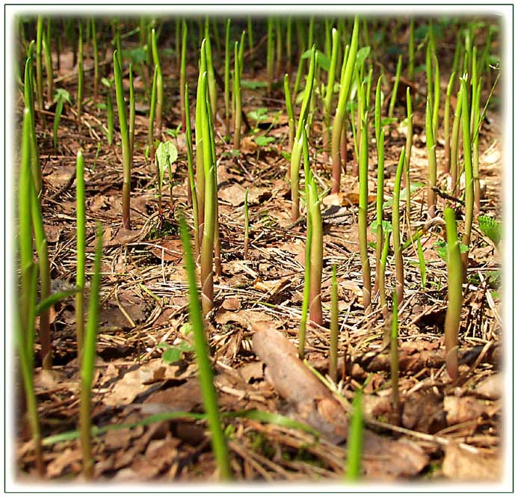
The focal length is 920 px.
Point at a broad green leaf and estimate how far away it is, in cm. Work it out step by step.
Location: (165, 157)
Edges: (160, 184), (169, 140)
Span in the image = √((169 - 160)² + (184 - 140)²) = 45 px
Real span ≈ 3.1 cm
Depth = focal length × real span / span in the image = 920 × 3.1 / 45 = 63.4 cm
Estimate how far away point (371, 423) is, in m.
0.451
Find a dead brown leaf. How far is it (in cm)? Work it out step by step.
Location: (470, 465)
Edges: (442, 460), (501, 470)
Span in the image = √((501 - 442)² + (470 - 460)²) = 60 px
Real span ≈ 2.8 cm
Depth = focal length × real span / span in the image = 920 × 2.8 / 60 = 42.9 cm
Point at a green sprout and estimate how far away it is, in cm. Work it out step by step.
Location: (203, 362)
Edges: (182, 218), (224, 478)
Span in the image = √((224 - 182)² + (478 - 218)²) = 263 px
Real span ≈ 10.5 cm
Depth = focal length × real span / span in the image = 920 × 10.5 / 263 = 36.7 cm
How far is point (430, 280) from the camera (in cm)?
58.6
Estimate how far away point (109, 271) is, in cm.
58.5
